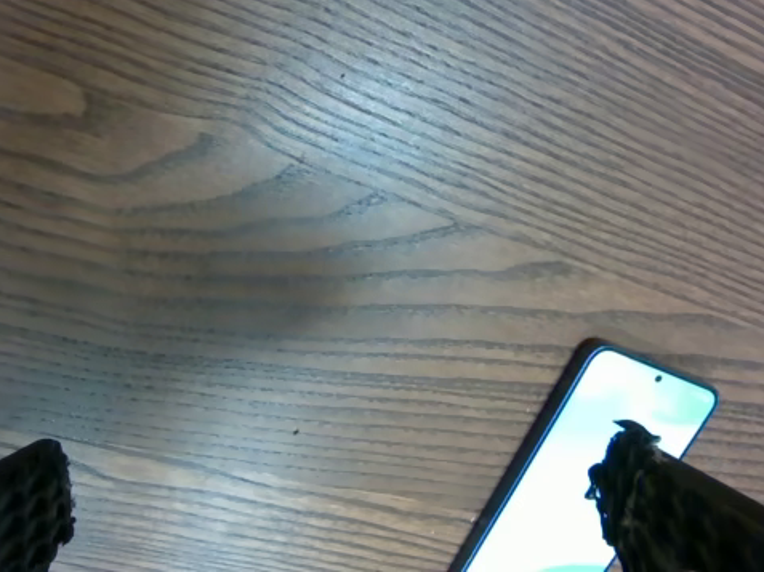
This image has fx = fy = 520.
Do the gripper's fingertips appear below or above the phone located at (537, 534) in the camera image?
above
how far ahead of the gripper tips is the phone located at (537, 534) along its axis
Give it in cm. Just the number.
9.5
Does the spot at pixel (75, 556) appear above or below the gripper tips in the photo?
below
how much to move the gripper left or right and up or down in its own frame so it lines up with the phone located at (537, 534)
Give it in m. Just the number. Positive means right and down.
[0.101, 0.139]
